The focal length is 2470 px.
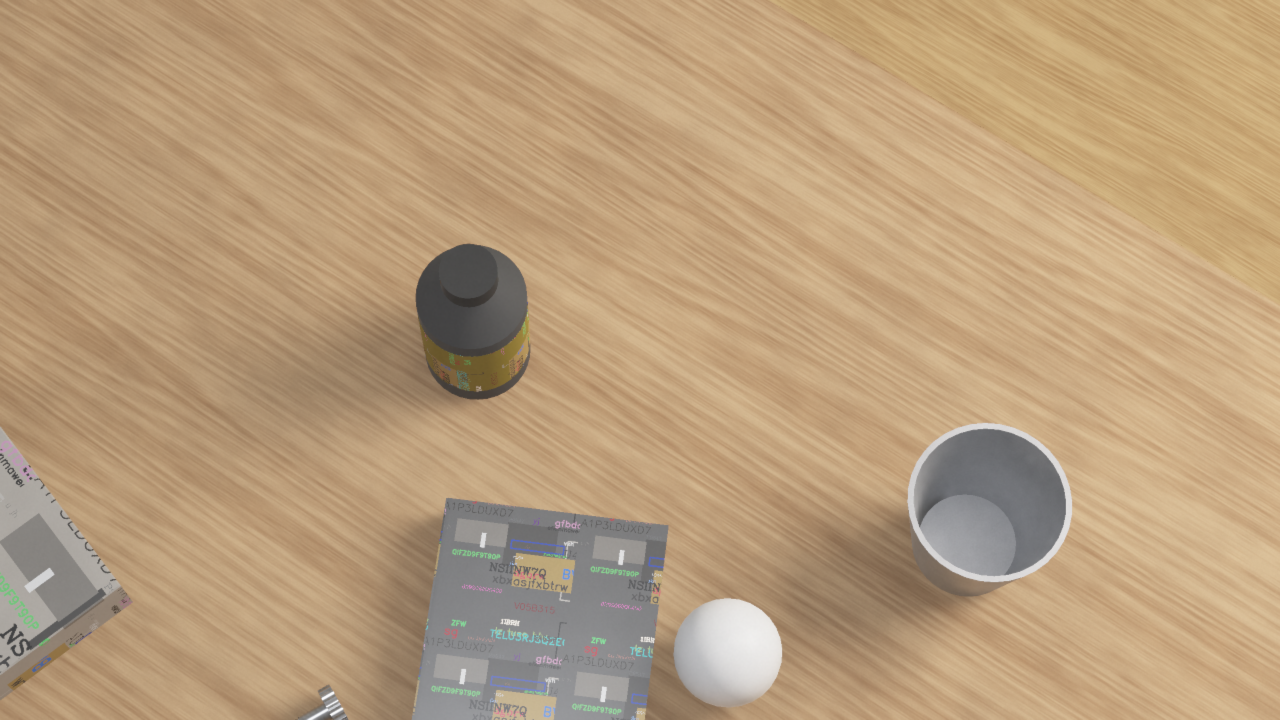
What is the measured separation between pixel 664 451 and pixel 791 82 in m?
0.236

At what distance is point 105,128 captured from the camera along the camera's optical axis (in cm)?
141.5

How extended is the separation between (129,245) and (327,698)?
29.1 cm

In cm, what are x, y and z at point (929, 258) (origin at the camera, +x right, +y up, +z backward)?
(16.4, 5.7, -139.9)

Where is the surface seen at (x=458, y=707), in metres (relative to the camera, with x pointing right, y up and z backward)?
(-0.094, -0.180, -1.282)

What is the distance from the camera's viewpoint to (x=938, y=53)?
2434 millimetres

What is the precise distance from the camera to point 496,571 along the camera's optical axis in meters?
1.306

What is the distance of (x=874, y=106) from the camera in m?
1.430

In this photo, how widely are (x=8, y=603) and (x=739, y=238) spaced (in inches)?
17.59

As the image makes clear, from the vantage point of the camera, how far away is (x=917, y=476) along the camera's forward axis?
1.271 meters

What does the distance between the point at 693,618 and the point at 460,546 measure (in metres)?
0.131

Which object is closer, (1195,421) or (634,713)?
(634,713)

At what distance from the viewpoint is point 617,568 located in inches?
51.48

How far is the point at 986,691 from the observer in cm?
131.9

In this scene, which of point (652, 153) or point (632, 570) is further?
point (652, 153)

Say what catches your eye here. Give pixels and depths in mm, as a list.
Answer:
- ball (727,652): 1266 mm
- bottle (474,321): 1276 mm

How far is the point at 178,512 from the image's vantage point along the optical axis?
134.2cm
